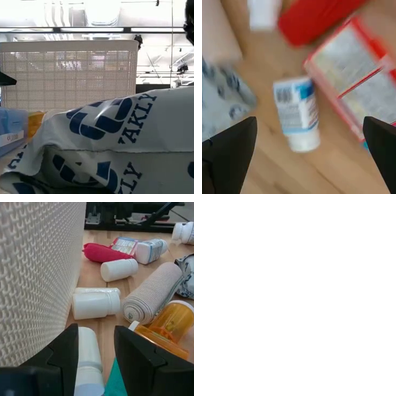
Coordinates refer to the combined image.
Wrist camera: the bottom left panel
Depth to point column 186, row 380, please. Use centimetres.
It's about 4.6 cm away.

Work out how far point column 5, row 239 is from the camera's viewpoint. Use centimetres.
Roughly 7.6 cm from the viewpoint.

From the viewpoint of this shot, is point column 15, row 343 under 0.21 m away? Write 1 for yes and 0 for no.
1

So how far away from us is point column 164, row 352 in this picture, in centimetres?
Its depth is about 7.1 cm.

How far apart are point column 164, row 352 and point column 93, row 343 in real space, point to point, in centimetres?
That's roughly 13.5 cm.

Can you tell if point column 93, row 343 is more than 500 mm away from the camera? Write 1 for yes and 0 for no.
0

